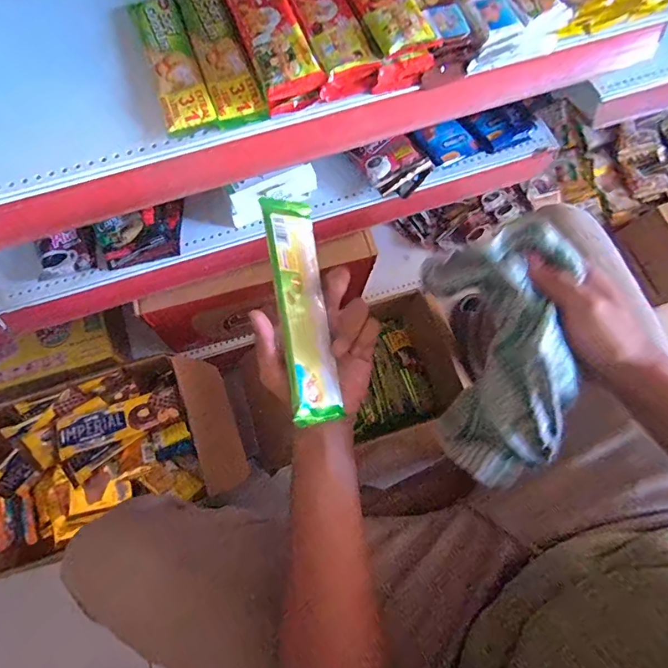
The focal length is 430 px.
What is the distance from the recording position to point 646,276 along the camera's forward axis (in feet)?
3.380

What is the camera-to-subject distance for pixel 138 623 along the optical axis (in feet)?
1.333

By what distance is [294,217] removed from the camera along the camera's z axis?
390 millimetres

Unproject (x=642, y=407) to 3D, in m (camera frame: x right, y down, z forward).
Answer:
(0.234, 0.054, 0.347)

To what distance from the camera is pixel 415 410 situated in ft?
3.053

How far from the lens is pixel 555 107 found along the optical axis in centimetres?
97.2

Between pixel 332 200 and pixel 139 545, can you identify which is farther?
pixel 332 200

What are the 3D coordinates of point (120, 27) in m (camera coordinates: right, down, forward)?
(-0.237, -0.341, 0.437)

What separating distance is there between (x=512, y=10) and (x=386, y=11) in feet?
0.444

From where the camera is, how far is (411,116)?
475 mm

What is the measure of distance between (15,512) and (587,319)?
0.780m

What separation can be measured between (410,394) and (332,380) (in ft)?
2.001

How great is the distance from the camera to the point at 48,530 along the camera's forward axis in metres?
0.629

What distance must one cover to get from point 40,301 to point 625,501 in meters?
0.725

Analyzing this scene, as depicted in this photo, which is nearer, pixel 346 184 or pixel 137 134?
pixel 137 134

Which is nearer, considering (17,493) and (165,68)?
(165,68)

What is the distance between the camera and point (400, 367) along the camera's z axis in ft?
3.116

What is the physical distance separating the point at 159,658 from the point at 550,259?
485mm

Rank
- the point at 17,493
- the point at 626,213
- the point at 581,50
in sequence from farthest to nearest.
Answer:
the point at 626,213, the point at 17,493, the point at 581,50

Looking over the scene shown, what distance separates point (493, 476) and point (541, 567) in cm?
12.5

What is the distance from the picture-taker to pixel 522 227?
1.010 ft

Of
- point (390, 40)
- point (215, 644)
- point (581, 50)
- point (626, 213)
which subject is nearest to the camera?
point (390, 40)

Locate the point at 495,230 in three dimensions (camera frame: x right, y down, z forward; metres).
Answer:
(0.355, -0.234, 0.967)
